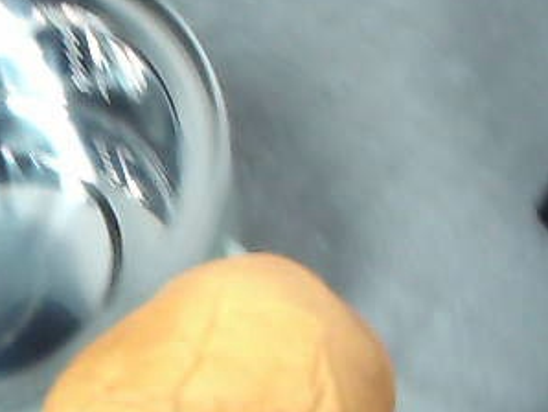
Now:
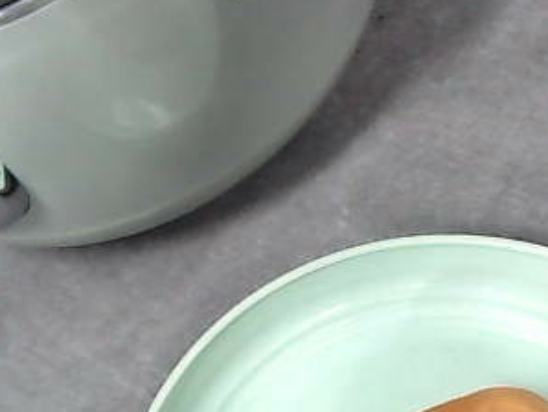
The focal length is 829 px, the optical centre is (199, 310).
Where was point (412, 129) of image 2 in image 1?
out of view
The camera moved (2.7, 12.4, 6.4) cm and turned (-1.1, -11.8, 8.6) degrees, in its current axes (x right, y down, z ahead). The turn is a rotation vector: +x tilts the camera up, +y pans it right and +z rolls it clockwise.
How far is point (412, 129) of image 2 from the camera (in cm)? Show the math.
Same point in image 1: out of view, so can't triangulate
Depth by eye ≈ 32.4 cm
